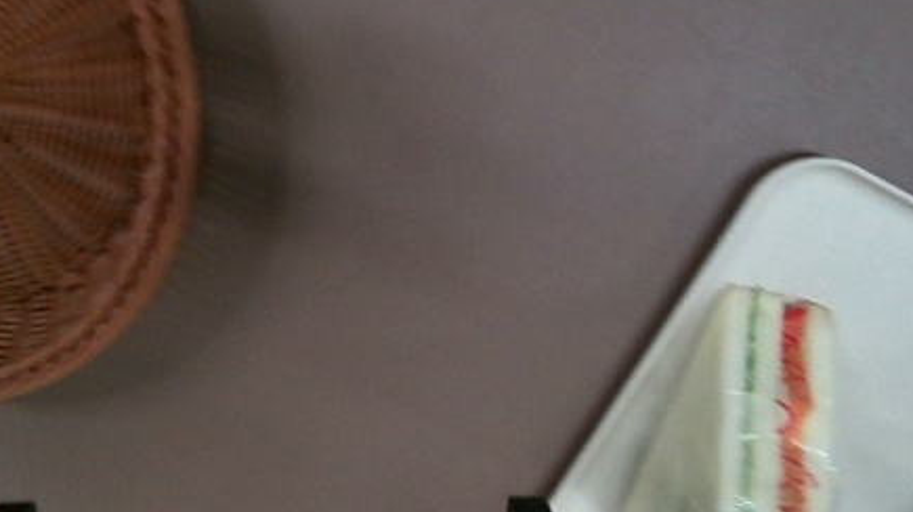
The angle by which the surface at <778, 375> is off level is 44°.
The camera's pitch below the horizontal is 74°.
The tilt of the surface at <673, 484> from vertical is 21°.
